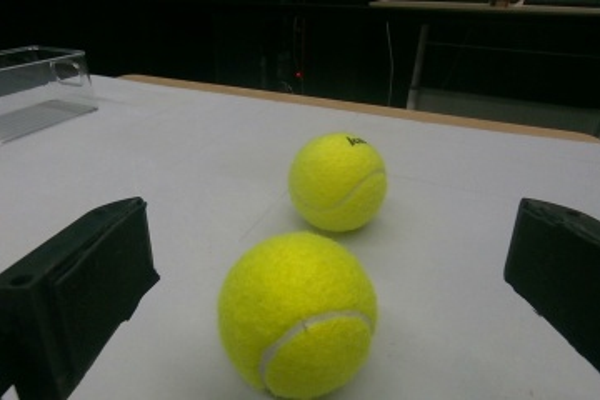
Prompt: is the yellow tennis ball at pixel (339, 172) more than 5 inches across
Yes or no?
Response: no

Prompt: i want the yellow tennis ball at pixel (339, 172) where the fuzzy yellow-green tennis ball at pixel (297, 305) is. how far left/right, up/down and forward/back in camera terms?
Response: left: 1.0 inches; down: 2.1 inches; back: 3.5 inches

